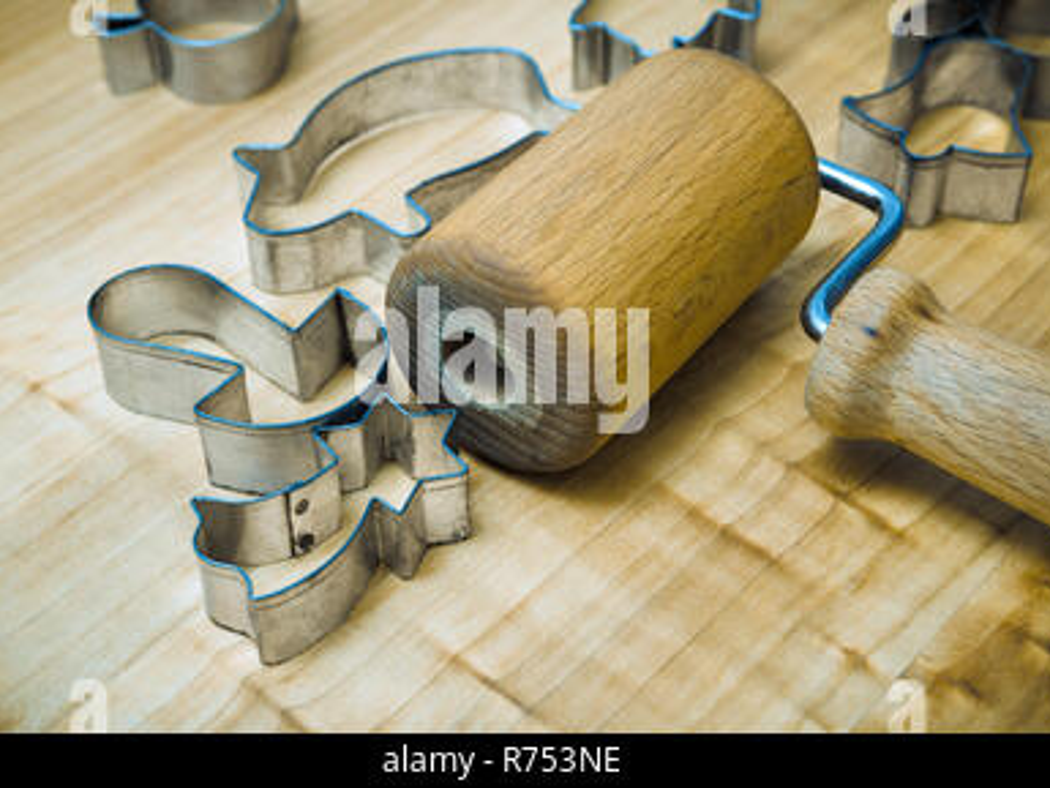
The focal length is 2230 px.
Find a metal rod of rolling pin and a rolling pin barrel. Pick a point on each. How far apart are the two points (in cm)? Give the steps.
Metal rod of rolling pin: at (860, 252), depth ≈ 45.2 cm
Rolling pin barrel: at (612, 246), depth ≈ 42.4 cm
Gap across the image ≈ 5.2 cm
Depth gap = 45.2 - 42.4 = 2.8 cm
Straight-line distance = √(gap across the image² + depth gap²) = √(5.2² + 2.8²) = 5.9 cm
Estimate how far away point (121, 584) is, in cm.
42.9
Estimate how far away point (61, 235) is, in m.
0.504
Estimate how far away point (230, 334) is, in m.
0.475
